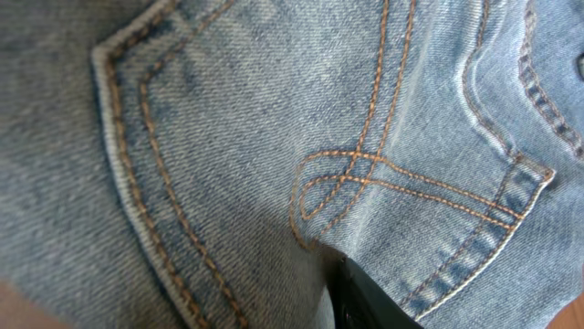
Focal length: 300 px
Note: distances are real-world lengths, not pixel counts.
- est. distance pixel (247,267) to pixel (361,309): 3.7 cm.
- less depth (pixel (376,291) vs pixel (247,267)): Pixel (376,291).
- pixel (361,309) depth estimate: 6.7 cm.
